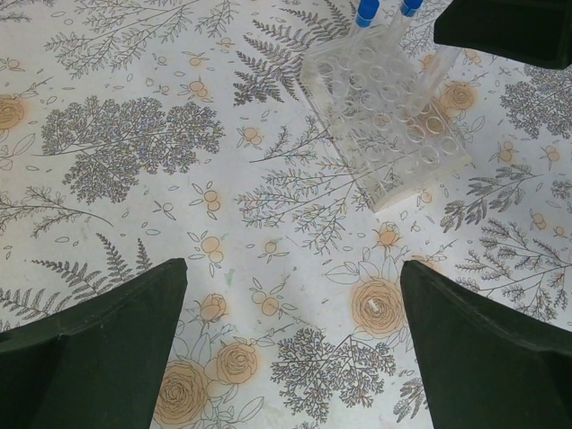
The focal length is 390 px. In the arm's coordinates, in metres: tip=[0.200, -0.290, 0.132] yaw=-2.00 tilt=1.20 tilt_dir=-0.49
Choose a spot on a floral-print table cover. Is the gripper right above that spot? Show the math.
Floral-print table cover: pixel (154, 156)
Going straight down, the gripper lands at: (269, 304)
Offset right in the image: about -0.089 m
Offset up in the image: about 0.106 m
Image right, in the arm's axes = (cos(yaw), sin(yaw)) = (cos(-2.00), sin(-2.00)) = (-0.416, -0.909)
Image up, in the arm's axes = (-sin(yaw), cos(yaw)) = (0.909, -0.416)
Move = offset right * image right + offset up * image up = -0.089 * (-0.416, -0.909) + 0.106 * (0.909, -0.416) = (0.133, 0.037) m
Target = tip + move = (0.200, -0.290) + (0.133, 0.037) = (0.333, -0.253) m
Length of the move = sqrt(0.133^2 + 0.037^2) = 0.138 m
Lined up (within 0.02 m)? 0.138 >= 0.02, so no
